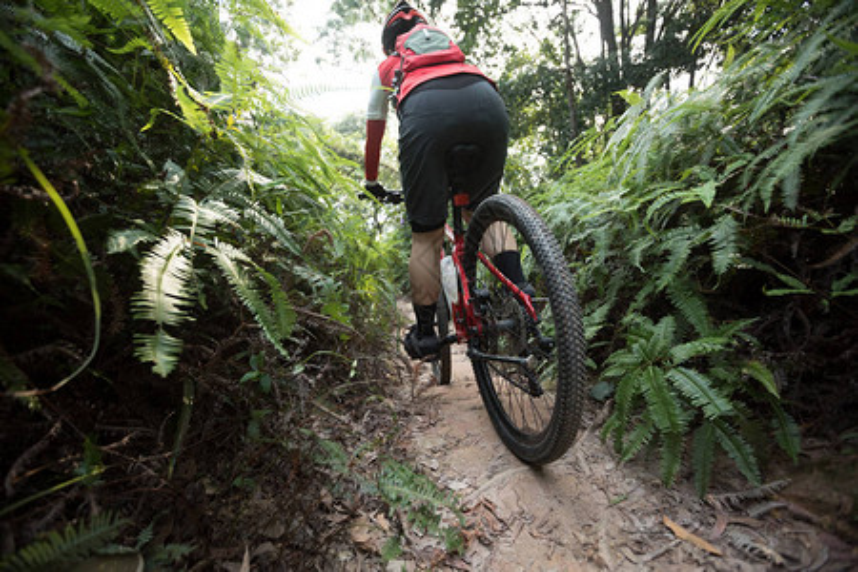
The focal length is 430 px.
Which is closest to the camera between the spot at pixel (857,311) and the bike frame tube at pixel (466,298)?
The spot at pixel (857,311)

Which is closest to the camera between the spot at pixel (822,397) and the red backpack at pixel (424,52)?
The spot at pixel (822,397)

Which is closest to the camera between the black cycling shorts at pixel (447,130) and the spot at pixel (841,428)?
The spot at pixel (841,428)

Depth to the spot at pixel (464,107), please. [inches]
52 in

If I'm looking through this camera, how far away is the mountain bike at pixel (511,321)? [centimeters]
134 cm

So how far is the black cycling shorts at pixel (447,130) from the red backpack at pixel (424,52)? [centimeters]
31 cm

